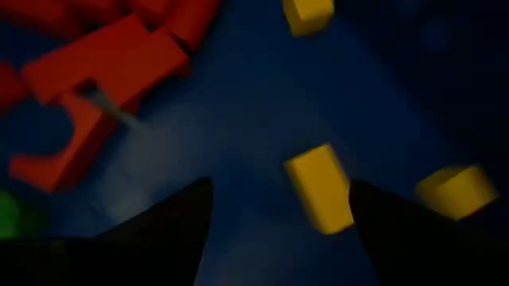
I'm trying to aim at the small yellow block at pixel [308, 13] — tell me the sideways and up/down shift. Measure in cm. 2.8cm right / 8.1cm up
I'm trying to aim at the red block at pixel [44, 15] — tell me the sideways and up/down shift. Measure in cm. 15.3cm left / 7.6cm up
Robot, how far forward along the gripper's pointing direction is the red block at pixel [44, 15] from your fingertips in cm? 9.5cm
